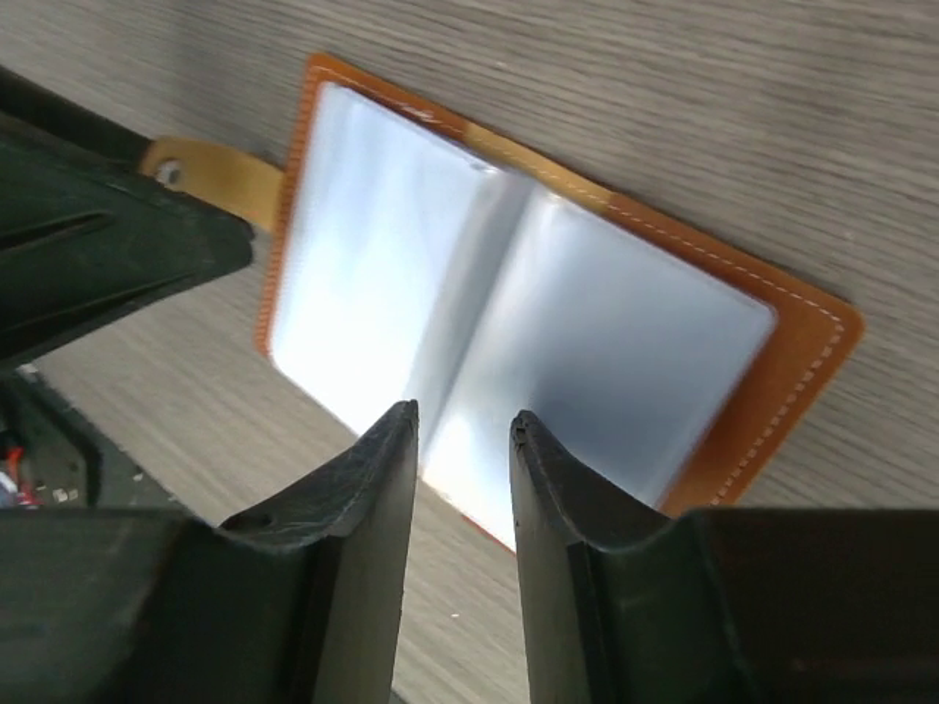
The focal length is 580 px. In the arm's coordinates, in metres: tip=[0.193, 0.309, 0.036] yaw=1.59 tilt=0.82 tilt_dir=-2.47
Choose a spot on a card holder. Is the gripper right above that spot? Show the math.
Card holder: at (816, 333)
Spot straight below the gripper: (479, 410)
Gap right in the image ≈ 0.076 m
Gap up in the image ≈ 0.031 m
Image right, in the arm's axes = (cos(yaw), sin(yaw)) = (cos(1.59), sin(1.59)) = (-0.019, 1.000)
Image up, in the arm's axes = (-sin(yaw), cos(yaw)) = (-1.000, -0.019)
Move = gap right × image right + gap up × image up = 0.076 × (-0.019, 1.000) + 0.031 × (-1.000, -0.019) = (-0.032, 0.075) m
New position = tip + move = (0.193, 0.309) + (-0.032, 0.075) = (0.161, 0.384) m
Length of the move = √((-0.032)² + 0.075²) = 0.082 m
Lined up (within 0.02 m)? 0.082 ≥ 0.02, so no
